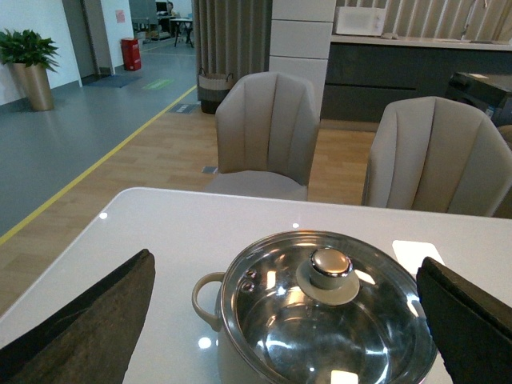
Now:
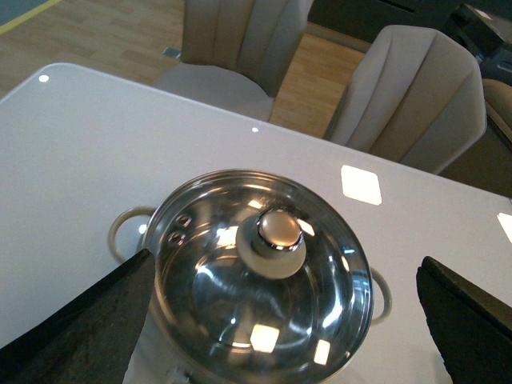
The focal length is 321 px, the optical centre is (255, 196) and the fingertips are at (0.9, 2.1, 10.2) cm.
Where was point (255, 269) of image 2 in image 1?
[318, 299]
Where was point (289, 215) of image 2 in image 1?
[337, 251]
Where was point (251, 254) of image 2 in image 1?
[312, 288]
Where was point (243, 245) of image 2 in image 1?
[304, 282]
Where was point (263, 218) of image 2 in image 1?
[315, 255]
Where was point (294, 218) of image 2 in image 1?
[341, 253]
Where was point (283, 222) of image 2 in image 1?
[333, 255]
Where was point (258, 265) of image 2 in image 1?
[320, 296]
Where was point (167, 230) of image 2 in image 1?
[239, 281]
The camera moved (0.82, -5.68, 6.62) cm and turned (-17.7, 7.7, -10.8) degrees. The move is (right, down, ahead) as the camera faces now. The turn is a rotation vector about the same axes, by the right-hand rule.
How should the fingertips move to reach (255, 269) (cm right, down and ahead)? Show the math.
Same point in image 1: (318, 299)
Lens distortion: small
With the camera's turn undone = (318, 299) rotated by (17.7, -7.7, 10.8) degrees = (262, 202)
Disparity in y = 202 - 269 = -67 px
Pixels from centre = 202 - 196 = 6 px
Depth = (focal length * move down - pixels from centre * move ahead) / disparity = (321 * (-5.68) - 6 * 6.62) / (-67) = (-1823.28 - 39.72) / (-67) = -1863 / (-67) = 27.8 cm
Right of the camera = (x - centre x) * depth / focal length = (255 - 255) * 27.8 / 321 = 0.0 cm
Down from the camera = (y - centre y) * depth / focal length = (269 - 196) * 27.8 / 321 = 6.3 cm
From the fingertips = (right, down, depth) - fingertips = (0.0, 6.3, 27.8) - (0.9, 2.1, 10.2) = (-0.9, 4.2, 17.6) cm
Between the fingers? no
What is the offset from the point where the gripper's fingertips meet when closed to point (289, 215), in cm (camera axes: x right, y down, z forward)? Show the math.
Same point in image 1: (337, 251)
Lens distortion: small
With the camera's turn undone = (337, 251) rotated by (17.7, -7.7, 10.8) degrees = (290, 161)
Disparity in y = 161 - 215 = -54 px
Pixels from centre = 161 - 196 = -35 px
Depth = (focal length * move down - pixels from centre * move ahead) / disparity = (321 * (-5.68) - (-35) * 6.62) / (-54) = (-1823.28 - (-231.7)) / (-54) = -1591.58 / (-54) = 29.5 cm
Right of the camera = (x - centre x) * depth / focal length = (289 - 255) * 29.5 / 321 = 3.1 cm
Down from the camera = (y - centre y) * depth / focal length = (215 - 196) * 29.5 / 321 = 1.7 cm
From the fingertips = (right, down, depth) - fingertips = (3.1, 1.7, 29.5) - (0.9, 2.1, 10.2) = (2.2, -0.4, 19.3) cm
Between the fingers? no
